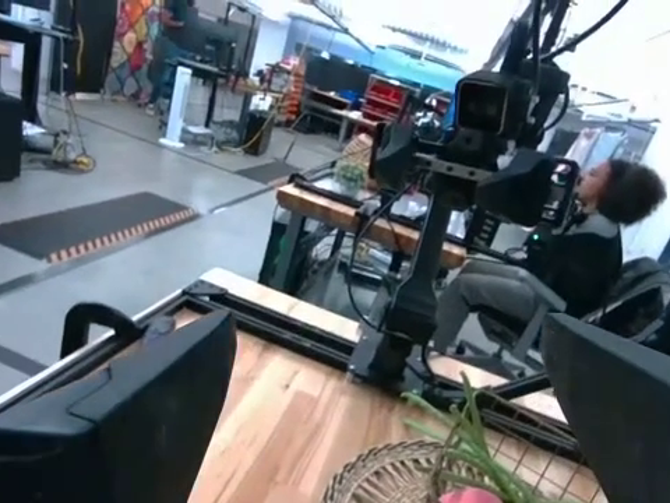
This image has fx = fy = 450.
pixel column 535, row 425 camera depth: 0.7m
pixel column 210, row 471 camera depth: 0.5m
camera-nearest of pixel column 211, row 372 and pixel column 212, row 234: Pixel column 211, row 372
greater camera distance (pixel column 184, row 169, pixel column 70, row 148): Pixel column 184, row 169
